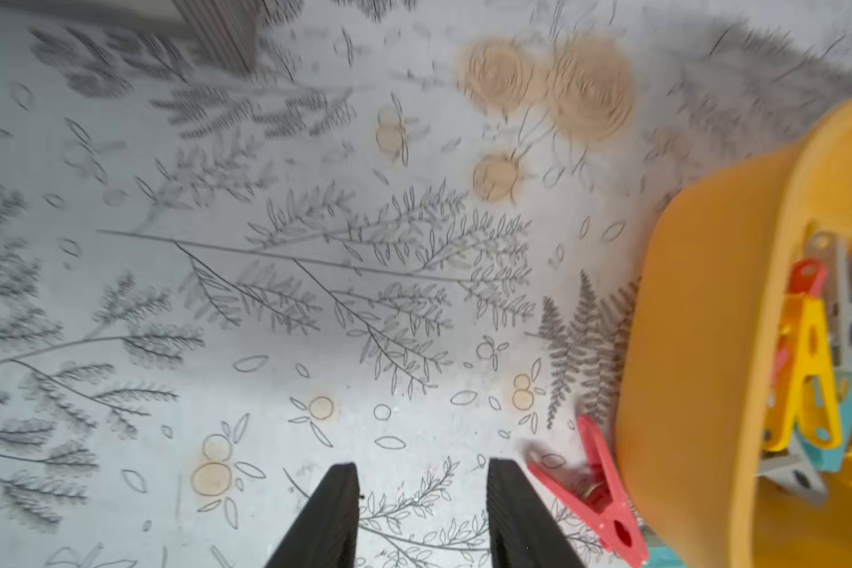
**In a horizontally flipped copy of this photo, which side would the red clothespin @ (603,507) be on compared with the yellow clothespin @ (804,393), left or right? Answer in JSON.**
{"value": "right"}

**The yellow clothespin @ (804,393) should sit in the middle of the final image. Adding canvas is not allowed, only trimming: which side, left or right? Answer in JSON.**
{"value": "left"}

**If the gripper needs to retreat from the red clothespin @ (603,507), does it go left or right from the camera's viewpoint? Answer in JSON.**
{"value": "left"}

